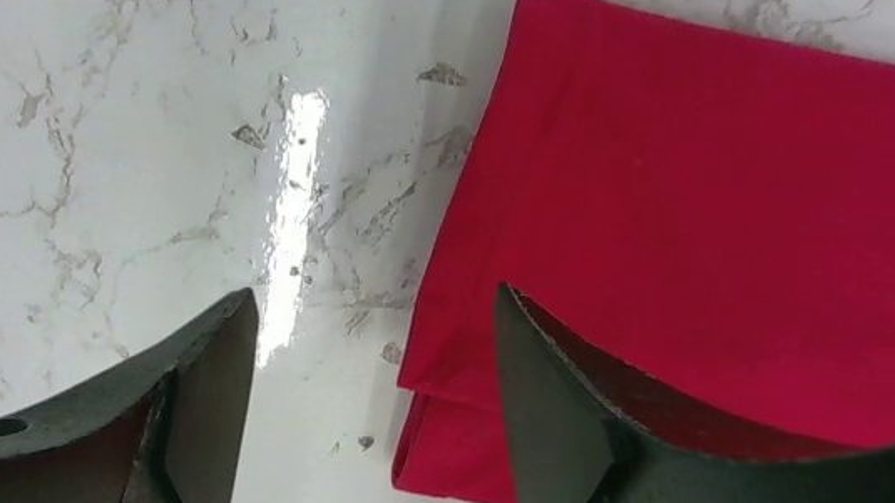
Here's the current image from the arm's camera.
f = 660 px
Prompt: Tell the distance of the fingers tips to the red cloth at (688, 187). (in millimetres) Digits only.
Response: 109

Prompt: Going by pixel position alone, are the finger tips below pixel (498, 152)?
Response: yes

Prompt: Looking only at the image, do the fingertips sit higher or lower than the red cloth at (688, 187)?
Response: lower

